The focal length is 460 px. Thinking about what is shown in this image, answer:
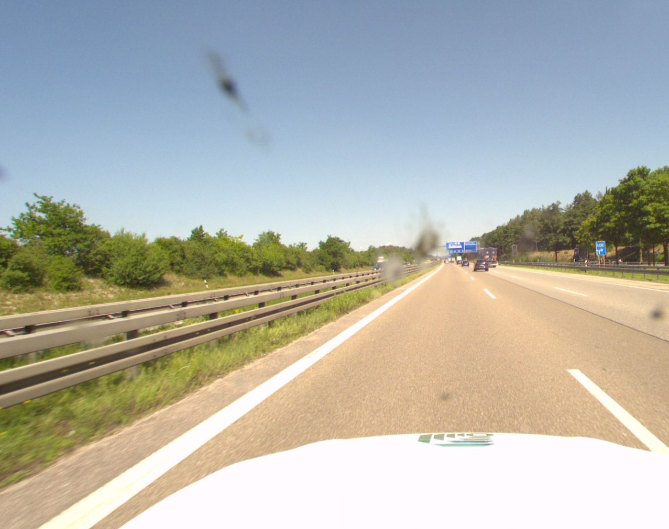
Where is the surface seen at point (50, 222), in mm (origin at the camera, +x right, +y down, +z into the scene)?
(-22671, -3532, 46105)

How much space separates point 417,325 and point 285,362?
162 inches

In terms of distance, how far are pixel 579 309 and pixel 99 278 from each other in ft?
149

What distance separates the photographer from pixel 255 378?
639cm

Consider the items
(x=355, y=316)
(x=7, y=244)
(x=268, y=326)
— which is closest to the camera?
(x=268, y=326)

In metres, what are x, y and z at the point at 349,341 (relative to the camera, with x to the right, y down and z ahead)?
(0.37, 1.43, 8.98)

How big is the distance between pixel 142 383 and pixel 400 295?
14.9 meters

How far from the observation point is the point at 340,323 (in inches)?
457

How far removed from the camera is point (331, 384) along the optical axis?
584 cm

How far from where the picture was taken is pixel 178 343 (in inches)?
275

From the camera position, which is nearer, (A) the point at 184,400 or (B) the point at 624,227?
(A) the point at 184,400

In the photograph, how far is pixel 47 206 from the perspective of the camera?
47.0 m

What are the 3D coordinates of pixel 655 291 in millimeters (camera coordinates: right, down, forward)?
(13576, 1164, 17095)

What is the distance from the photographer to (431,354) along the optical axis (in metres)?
7.28

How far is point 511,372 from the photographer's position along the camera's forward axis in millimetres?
5761

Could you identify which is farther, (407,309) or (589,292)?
(589,292)

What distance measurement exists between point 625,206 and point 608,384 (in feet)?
160

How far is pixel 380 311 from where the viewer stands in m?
13.9

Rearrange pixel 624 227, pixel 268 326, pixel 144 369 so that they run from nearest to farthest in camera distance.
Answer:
pixel 144 369 → pixel 268 326 → pixel 624 227

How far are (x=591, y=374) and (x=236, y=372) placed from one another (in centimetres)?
478

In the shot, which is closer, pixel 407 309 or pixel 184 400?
pixel 184 400

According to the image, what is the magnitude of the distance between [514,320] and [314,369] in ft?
19.3

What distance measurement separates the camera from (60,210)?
151 feet
